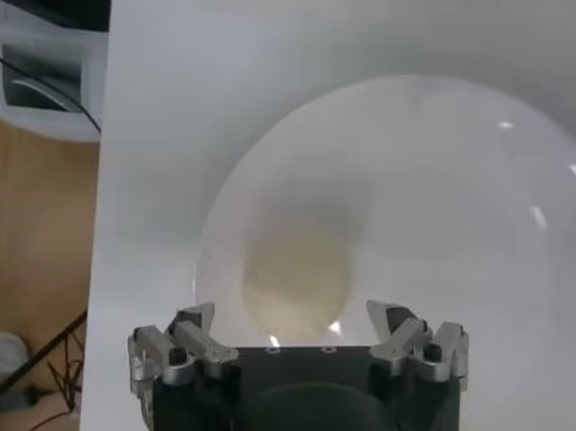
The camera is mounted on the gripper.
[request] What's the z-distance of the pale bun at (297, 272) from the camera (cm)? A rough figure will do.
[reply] 29 centimetres
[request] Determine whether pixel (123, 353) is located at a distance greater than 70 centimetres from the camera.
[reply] no
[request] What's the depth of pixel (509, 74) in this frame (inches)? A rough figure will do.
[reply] 11 inches
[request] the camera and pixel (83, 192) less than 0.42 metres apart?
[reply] no
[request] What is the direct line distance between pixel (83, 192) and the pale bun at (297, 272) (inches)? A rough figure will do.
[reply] 37 inches
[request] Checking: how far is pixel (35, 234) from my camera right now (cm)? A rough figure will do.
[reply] 103 centimetres
